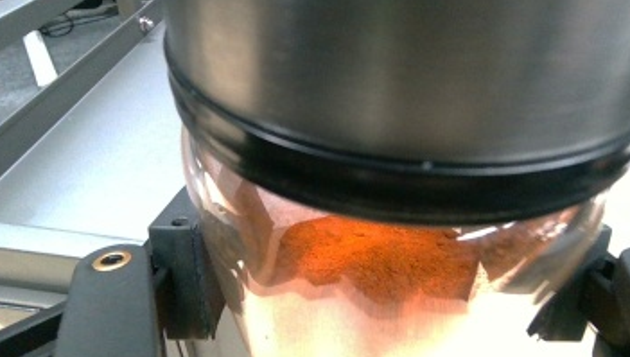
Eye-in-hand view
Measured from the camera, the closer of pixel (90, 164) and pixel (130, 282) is pixel (130, 282).
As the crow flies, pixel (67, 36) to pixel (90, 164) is 206 cm.
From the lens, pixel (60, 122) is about 21 cm away.
